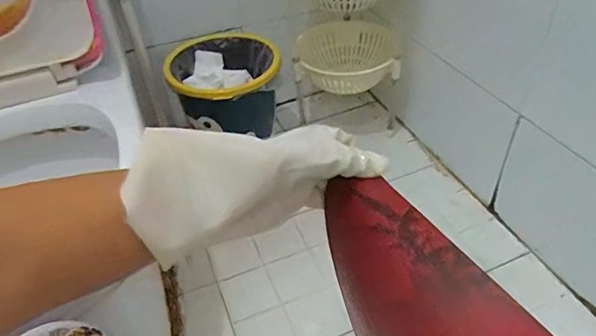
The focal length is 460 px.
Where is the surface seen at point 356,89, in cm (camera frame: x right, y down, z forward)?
(14.1, -18.9, 110.2)

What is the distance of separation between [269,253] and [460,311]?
2.068 ft

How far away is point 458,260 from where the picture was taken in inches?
14.85

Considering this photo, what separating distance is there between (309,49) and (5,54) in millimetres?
709

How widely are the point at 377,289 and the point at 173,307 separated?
1.818 ft

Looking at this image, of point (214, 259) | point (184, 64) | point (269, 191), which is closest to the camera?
point (269, 191)

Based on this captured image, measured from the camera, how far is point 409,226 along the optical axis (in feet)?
1.32

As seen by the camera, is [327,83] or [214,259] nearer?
[214,259]

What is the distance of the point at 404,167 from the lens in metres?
1.22

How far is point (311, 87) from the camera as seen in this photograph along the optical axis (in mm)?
1340

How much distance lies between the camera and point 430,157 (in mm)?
1207

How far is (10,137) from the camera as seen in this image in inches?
28.09

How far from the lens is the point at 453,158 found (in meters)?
1.21

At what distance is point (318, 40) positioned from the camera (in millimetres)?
1194

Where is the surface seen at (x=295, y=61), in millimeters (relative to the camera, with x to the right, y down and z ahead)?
(-7, -252, 1075)

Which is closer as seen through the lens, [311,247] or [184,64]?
[311,247]

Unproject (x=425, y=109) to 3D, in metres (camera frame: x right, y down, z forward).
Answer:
(0.331, -0.153, 1.187)

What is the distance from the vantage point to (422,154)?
3.985 ft

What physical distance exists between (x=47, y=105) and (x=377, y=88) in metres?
0.73

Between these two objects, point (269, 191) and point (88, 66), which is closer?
point (269, 191)

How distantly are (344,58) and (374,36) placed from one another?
10.0 centimetres

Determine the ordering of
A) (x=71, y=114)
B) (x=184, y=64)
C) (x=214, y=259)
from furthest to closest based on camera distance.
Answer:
(x=184, y=64) > (x=214, y=259) > (x=71, y=114)

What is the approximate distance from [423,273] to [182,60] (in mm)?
852
